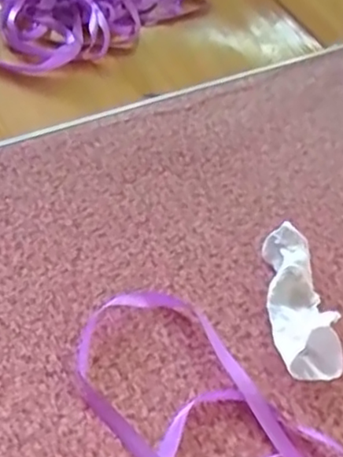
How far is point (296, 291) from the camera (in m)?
0.415
